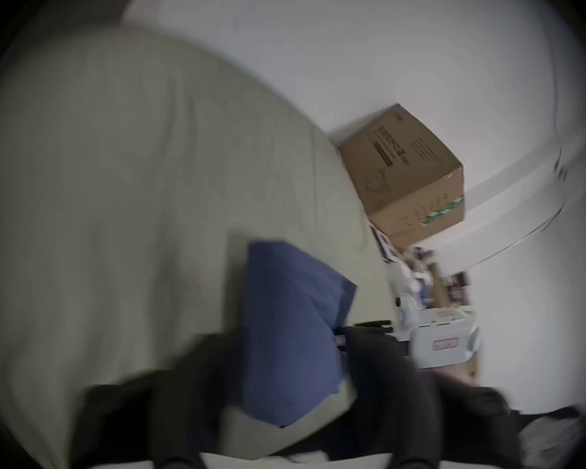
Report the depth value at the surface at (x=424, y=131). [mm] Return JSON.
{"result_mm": 716}
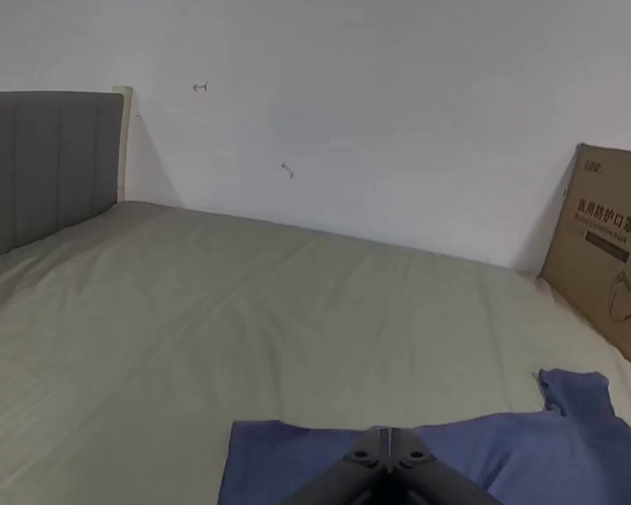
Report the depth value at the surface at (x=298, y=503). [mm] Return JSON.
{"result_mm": 68}
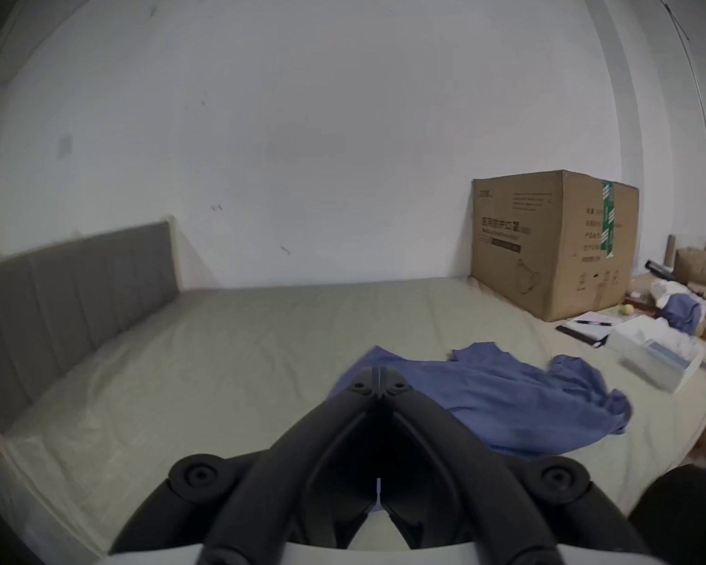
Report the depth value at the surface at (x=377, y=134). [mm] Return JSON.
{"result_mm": 1065}
